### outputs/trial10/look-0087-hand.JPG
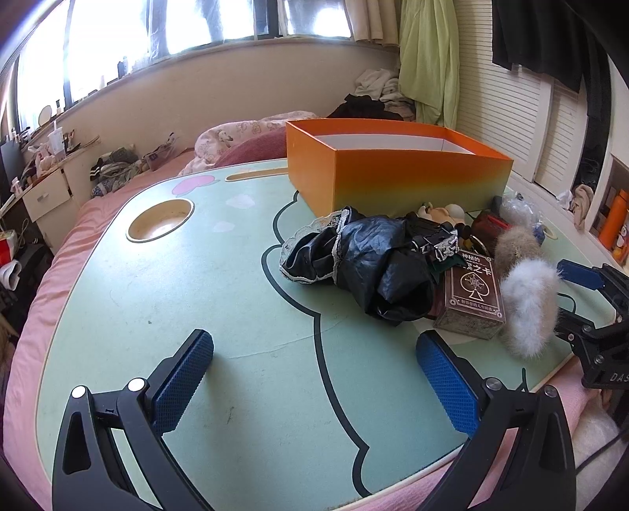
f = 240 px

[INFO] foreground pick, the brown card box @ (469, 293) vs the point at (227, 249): the brown card box @ (469, 293)
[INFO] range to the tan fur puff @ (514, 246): 4.6 in
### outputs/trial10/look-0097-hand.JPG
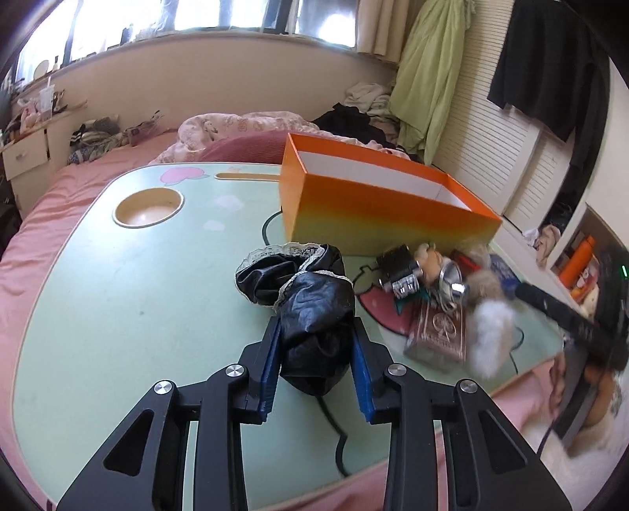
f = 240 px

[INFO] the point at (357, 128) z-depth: 40.1 in
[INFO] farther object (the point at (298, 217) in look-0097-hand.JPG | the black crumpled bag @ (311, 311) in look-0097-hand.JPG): the point at (298, 217) in look-0097-hand.JPG
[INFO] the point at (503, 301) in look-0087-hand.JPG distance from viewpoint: 4.2 in
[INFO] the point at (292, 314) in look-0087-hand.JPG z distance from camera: 5.1 in
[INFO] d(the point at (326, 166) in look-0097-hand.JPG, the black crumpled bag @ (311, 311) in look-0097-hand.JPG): 8.1 in
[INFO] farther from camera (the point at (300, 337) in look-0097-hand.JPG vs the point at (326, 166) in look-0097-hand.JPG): the point at (326, 166) in look-0097-hand.JPG
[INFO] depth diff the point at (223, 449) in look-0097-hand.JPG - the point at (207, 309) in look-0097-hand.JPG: -4.1 in
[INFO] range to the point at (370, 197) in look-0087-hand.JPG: 6.4 in
